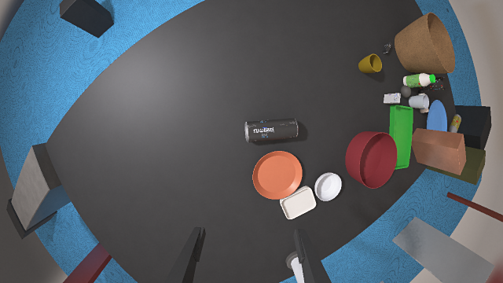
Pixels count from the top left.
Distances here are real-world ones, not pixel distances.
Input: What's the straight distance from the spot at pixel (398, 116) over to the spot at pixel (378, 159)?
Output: 18.5 centimetres.
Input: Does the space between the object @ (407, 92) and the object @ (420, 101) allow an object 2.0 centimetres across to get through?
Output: Yep.
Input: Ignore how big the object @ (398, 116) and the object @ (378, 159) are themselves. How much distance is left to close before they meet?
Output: 3.6 centimetres.
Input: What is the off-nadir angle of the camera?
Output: 9°.
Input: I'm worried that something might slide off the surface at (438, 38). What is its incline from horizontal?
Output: 84°.
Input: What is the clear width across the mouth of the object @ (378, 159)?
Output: 17.3 centimetres.
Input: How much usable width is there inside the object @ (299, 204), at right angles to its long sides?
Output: 7.7 centimetres.
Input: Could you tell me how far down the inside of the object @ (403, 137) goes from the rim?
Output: 1.9 centimetres.
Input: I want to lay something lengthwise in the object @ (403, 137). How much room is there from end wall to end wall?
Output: 22.8 centimetres.
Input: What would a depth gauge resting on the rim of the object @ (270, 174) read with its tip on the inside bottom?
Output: 1.4 centimetres.
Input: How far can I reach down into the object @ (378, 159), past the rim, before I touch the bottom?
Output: 7.6 centimetres.
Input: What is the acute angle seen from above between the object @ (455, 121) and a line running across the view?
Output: 42°.
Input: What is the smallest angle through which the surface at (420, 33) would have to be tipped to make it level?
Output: 85°.
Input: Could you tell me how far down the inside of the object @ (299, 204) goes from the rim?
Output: 1.3 centimetres.
